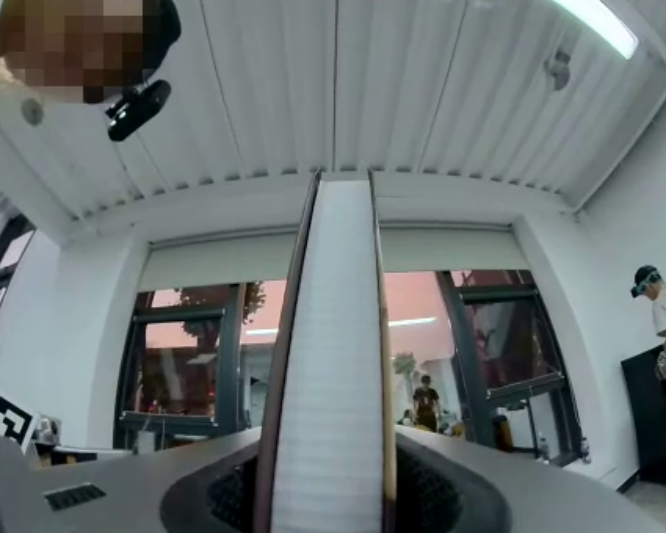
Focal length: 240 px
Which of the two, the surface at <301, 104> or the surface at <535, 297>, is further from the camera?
surface at <535, 297>

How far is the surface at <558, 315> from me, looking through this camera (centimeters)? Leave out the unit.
156

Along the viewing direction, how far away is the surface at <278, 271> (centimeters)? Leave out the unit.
185

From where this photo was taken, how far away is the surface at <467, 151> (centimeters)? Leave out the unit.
190

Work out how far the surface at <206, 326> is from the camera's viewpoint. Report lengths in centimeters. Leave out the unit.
169

